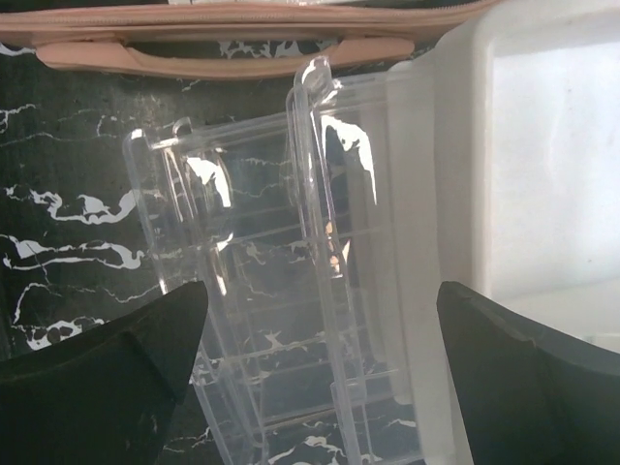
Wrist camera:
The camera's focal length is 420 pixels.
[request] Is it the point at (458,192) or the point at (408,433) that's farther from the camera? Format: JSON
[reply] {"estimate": "point at (408,433)"}
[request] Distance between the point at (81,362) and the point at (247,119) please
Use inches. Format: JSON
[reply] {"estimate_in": 10.9}
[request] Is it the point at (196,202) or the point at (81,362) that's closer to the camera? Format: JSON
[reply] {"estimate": "point at (81,362)"}
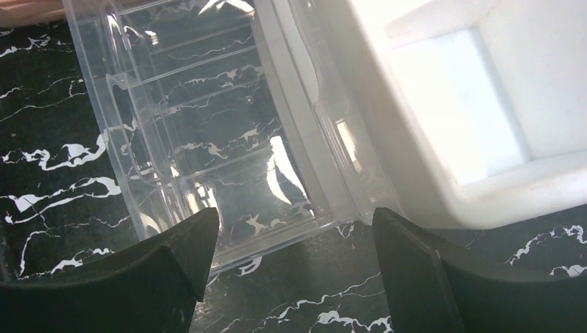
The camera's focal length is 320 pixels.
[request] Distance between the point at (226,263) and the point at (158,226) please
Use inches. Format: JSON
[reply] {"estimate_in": 2.9}
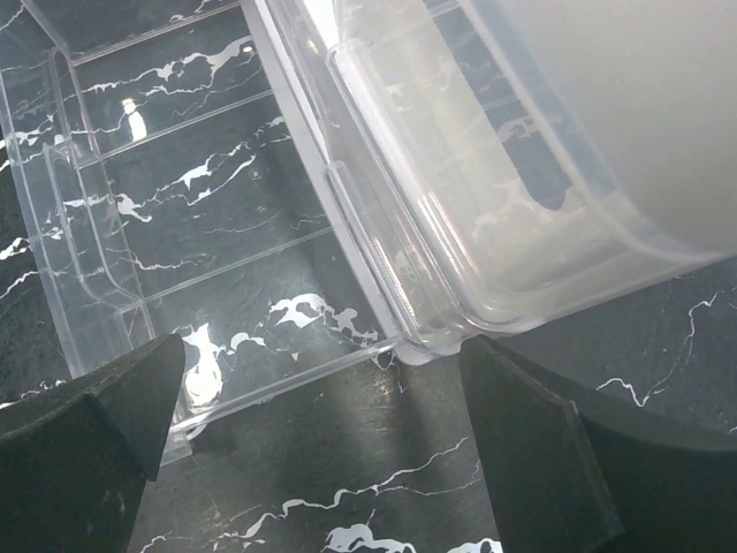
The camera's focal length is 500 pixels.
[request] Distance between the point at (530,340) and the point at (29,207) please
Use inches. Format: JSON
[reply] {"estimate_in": 10.4}
